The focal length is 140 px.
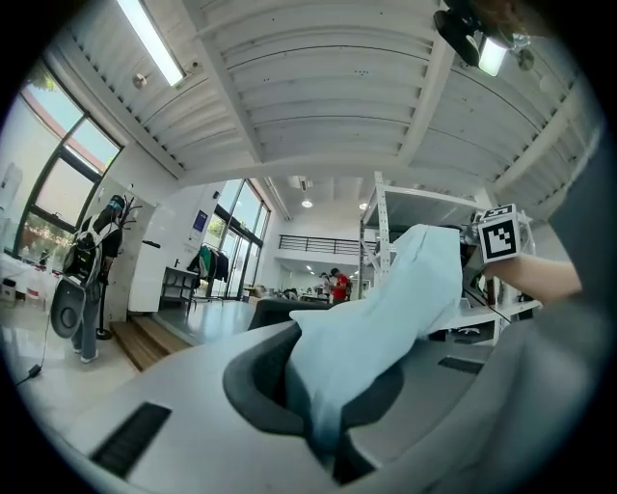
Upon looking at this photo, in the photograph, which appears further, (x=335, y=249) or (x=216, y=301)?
(x=335, y=249)

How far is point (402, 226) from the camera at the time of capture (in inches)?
38.47

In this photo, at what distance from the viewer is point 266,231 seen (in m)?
6.643

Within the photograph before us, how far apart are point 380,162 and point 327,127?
0.783 m

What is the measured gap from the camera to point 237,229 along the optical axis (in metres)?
4.694

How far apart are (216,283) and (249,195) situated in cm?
337.8

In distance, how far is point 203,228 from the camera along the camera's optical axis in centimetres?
301.9

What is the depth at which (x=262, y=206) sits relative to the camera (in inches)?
248.48

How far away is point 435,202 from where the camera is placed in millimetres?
857

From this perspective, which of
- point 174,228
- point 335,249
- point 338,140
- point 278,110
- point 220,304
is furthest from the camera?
point 335,249

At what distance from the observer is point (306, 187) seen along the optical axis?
225.12 inches

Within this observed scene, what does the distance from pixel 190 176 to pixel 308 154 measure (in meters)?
2.230

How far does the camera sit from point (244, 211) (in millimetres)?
5038

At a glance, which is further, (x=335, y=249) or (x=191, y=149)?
(x=335, y=249)

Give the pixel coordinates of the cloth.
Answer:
(386,319)

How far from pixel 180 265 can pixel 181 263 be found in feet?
0.149

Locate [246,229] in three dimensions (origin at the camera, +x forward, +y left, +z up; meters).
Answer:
(5.178, 2.281, 0.562)

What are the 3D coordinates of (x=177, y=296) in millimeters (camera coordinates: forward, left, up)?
(2360, 2721, -1106)
